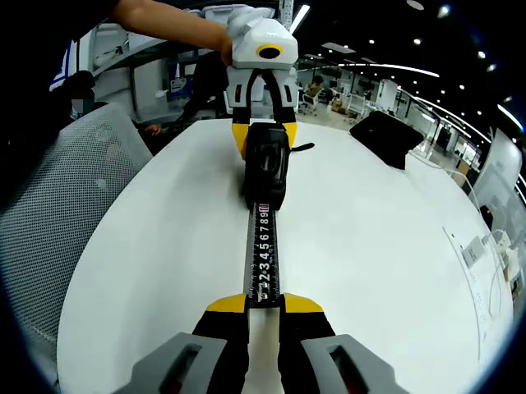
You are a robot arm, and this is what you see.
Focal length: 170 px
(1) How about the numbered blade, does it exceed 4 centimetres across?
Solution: Nope.
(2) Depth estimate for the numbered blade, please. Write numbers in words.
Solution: Thirteen centimetres.
